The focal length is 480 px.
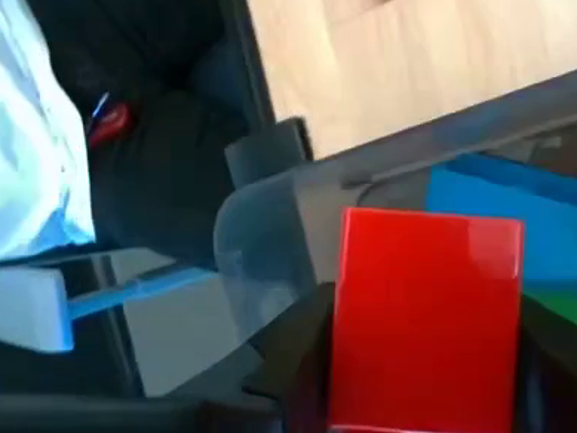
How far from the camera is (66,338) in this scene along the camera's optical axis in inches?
24.50

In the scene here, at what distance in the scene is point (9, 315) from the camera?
27.66 inches

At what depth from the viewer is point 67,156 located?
673mm

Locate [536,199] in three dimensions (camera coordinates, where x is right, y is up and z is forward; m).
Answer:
(0.082, 0.006, 0.149)

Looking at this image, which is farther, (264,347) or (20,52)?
(20,52)

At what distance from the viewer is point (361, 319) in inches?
3.35

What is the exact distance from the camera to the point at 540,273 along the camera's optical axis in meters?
0.149

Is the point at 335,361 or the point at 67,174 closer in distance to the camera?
the point at 335,361

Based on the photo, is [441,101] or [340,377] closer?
[340,377]

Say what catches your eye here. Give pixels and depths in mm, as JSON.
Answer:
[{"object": "blue block", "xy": [543, 236], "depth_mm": 148}, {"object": "red block", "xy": [427, 338], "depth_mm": 82}]

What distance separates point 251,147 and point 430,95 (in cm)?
10.6

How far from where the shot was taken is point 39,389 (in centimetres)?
194.8

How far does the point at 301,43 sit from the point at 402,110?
6.6 cm

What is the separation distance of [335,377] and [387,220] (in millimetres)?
29

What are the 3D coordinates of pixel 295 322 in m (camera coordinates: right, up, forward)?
(0.002, -0.018, 0.083)

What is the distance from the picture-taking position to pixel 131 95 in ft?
2.145

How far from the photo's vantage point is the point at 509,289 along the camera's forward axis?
0.079m

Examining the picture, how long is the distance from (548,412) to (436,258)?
0.030m
